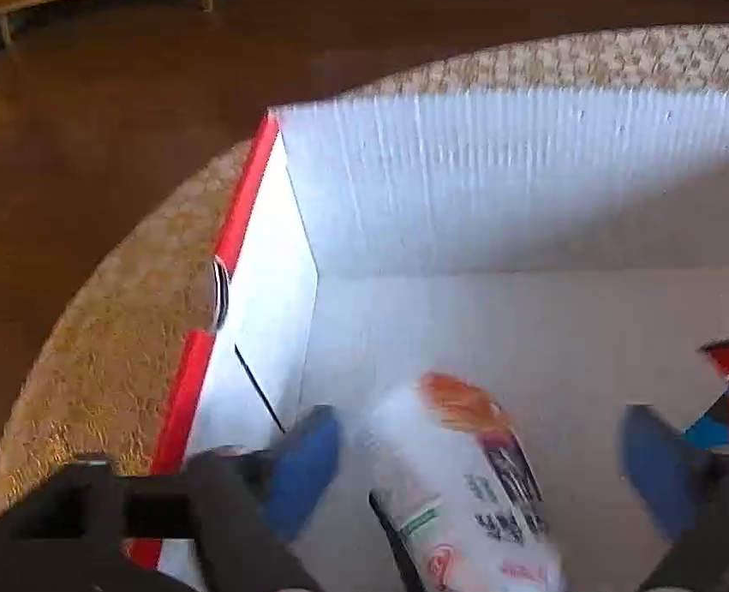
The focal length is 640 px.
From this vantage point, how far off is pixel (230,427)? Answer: Close to 216mm.
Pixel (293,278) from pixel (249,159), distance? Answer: roughly 70mm
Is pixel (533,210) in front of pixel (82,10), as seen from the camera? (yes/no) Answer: yes
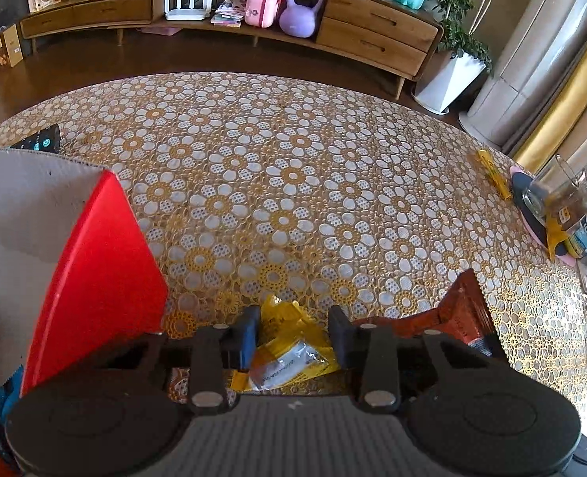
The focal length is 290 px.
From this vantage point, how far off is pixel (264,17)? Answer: Close to 1075mm.
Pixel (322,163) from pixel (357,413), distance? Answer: roughly 226mm
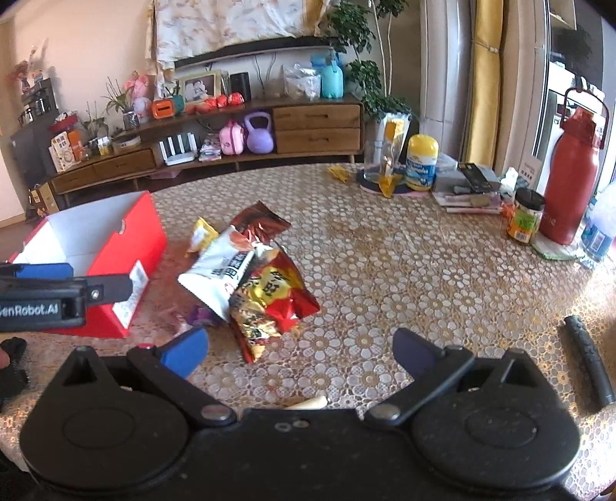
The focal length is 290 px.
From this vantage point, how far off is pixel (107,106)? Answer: Close to 1653mm.
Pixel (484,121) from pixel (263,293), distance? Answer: roughly 1620mm
